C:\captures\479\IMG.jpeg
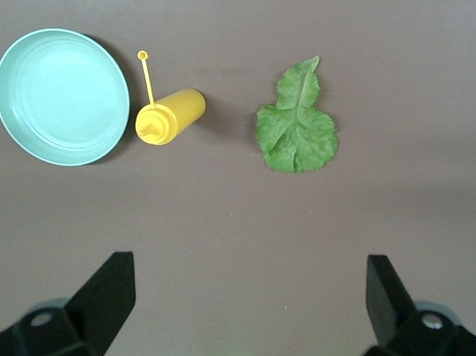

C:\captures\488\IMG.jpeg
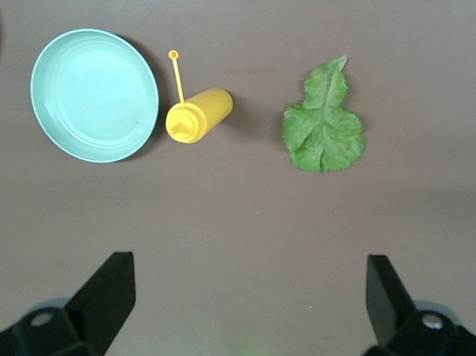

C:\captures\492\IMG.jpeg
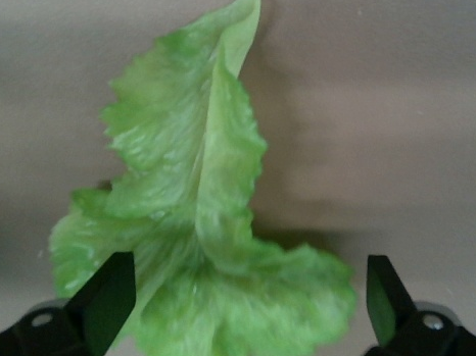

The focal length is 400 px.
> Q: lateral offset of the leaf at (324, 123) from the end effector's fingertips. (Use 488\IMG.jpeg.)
Right 3 inches.
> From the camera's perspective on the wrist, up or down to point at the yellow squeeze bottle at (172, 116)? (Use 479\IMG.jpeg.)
Up.
